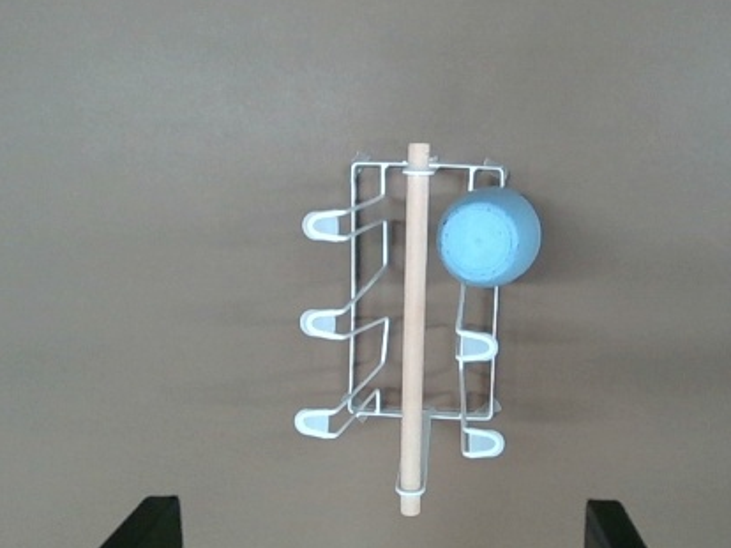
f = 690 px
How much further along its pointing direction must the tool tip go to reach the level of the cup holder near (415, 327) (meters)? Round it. 0.29 m
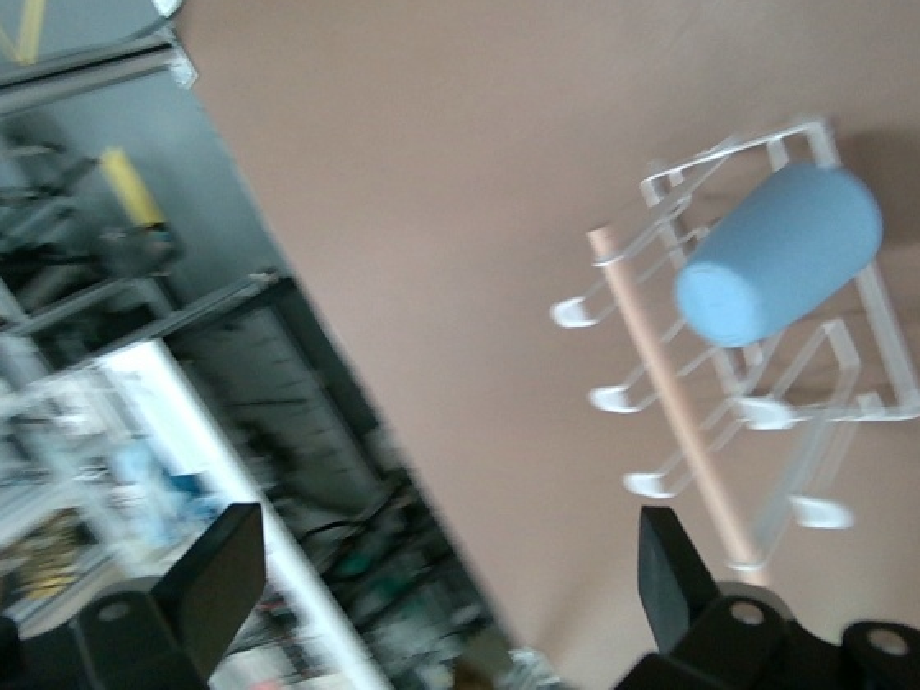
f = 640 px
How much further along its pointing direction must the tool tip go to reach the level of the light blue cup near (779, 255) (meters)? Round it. 0.17 m
